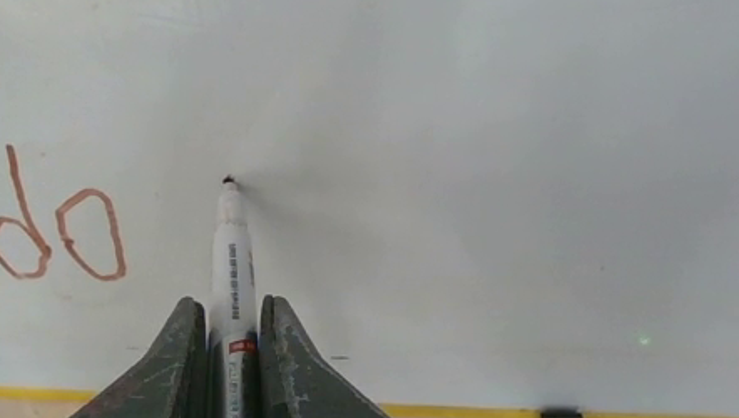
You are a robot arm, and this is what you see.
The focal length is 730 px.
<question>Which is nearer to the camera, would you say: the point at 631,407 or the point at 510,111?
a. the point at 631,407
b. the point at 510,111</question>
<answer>b</answer>
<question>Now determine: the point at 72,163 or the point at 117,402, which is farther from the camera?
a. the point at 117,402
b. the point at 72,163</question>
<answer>b</answer>
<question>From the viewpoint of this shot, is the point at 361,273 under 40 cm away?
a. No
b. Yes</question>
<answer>b</answer>
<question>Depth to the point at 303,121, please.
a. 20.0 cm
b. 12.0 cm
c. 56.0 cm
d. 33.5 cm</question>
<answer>a</answer>
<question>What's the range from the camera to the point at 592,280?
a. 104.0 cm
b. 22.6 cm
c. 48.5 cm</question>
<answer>b</answer>
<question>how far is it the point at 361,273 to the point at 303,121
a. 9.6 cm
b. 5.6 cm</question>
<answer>b</answer>
